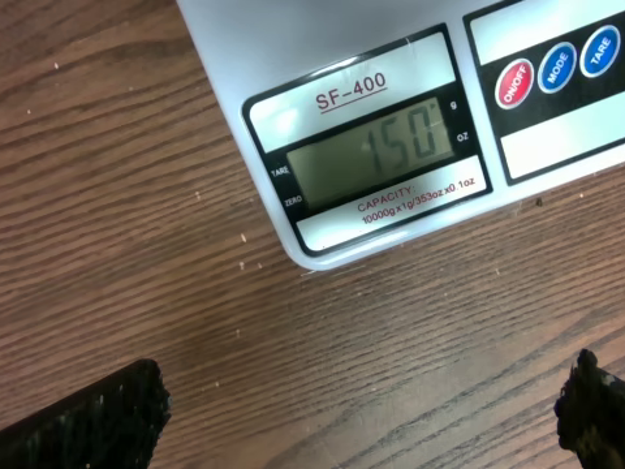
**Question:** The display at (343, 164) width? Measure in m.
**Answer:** Approximately 0.020m.

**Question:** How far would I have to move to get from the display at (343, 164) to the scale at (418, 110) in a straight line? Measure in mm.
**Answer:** Approximately 30mm.

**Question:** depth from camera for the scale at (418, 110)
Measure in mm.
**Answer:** Approximately 135mm.

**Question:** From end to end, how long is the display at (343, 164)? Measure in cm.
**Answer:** Approximately 5.1cm.

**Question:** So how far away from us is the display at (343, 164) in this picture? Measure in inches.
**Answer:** Approximately 5.5in.

